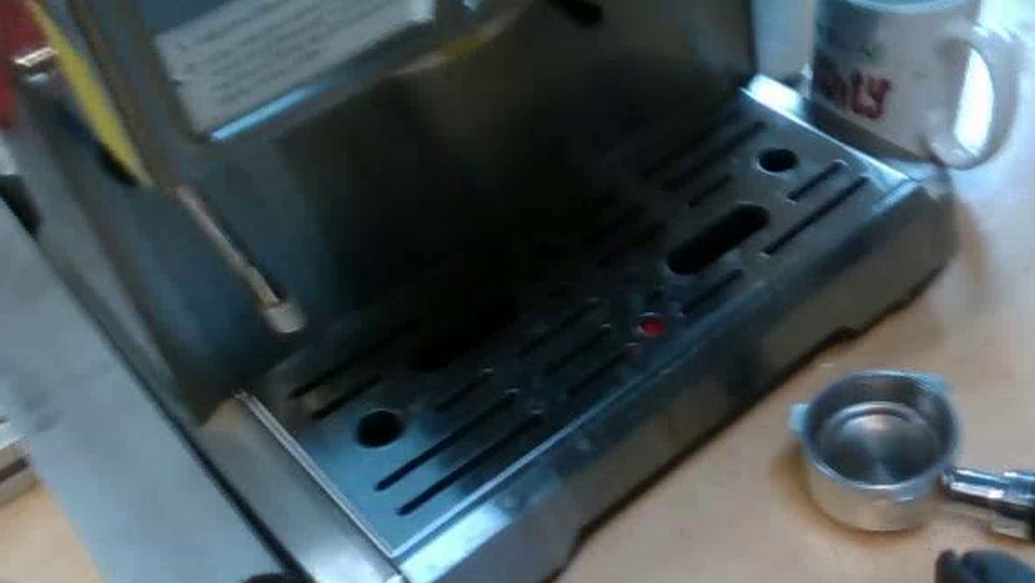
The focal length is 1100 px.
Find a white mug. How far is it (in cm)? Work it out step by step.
Location: (899, 42)
Edges: (814, 46), (1023, 58)
Span in pixels = sqrt((1023 - 814)**2 + (58 - 46)**2) = 209 px
Physical span ~ 9.9 cm
Depth = focal length * physical span / span in pixels = 1100 * 9.9 / 209 = 52.1 cm
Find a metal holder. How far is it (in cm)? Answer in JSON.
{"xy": [881, 449], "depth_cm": 44.2}
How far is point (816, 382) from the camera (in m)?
0.494
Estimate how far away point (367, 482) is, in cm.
40.9
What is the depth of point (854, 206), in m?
0.482
